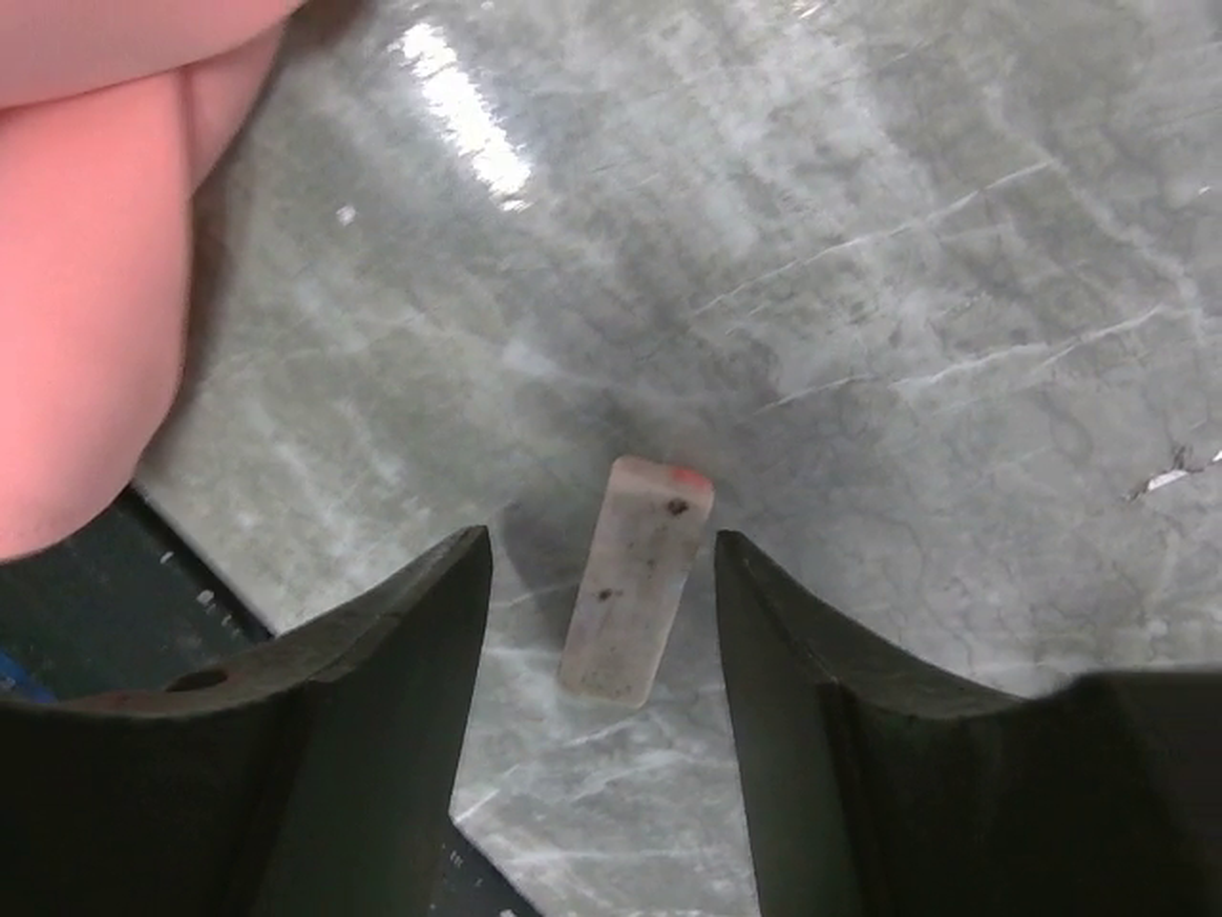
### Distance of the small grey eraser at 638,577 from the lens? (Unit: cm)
15.0 centimetres.

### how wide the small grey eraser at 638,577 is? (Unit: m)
0.020 metres.

